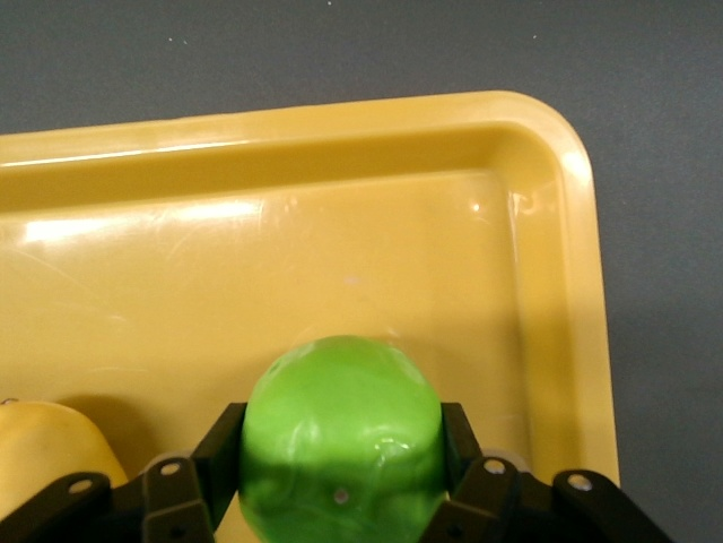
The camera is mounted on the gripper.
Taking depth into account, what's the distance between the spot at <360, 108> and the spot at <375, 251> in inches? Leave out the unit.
2.4

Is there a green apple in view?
yep

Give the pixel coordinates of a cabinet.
can't see any cabinet

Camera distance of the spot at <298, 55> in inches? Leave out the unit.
7.7

